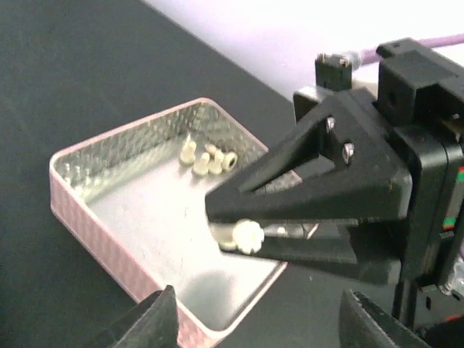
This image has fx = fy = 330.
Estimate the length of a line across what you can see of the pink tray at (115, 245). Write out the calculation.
Real size ≈ 17.9 cm
Edges: (110, 275), (253, 136)
Size in pixels = √((253 − 110)² + (275 − 136)²) = 199 px
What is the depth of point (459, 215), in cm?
11.9
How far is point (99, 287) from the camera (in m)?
0.23
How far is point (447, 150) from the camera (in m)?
0.10
